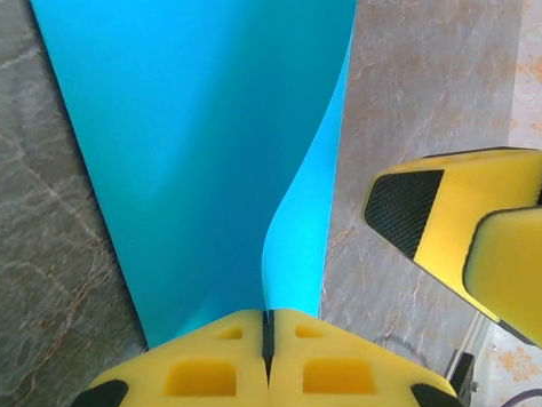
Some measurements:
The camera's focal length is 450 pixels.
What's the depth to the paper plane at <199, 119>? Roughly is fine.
Estimated at 4 inches.
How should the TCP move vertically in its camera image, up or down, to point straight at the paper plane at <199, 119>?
The gripper should go up.
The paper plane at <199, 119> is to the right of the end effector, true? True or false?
false
